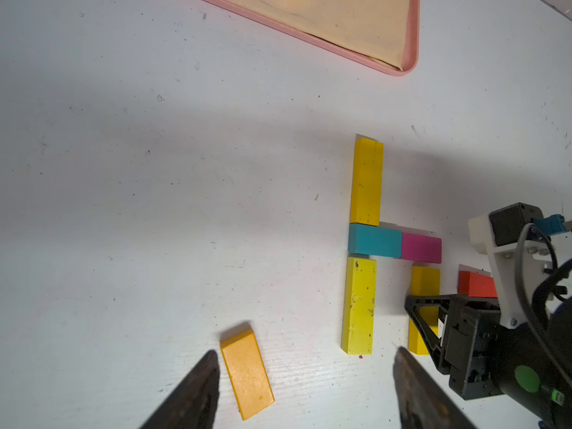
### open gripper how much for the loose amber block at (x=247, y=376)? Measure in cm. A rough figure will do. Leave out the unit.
3

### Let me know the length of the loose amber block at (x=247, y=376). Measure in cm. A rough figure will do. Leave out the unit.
6

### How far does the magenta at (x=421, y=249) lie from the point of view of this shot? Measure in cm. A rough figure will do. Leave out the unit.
29

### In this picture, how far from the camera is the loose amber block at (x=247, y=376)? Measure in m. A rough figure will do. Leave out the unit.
0.21

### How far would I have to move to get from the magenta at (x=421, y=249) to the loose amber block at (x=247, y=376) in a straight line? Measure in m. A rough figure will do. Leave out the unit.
0.22

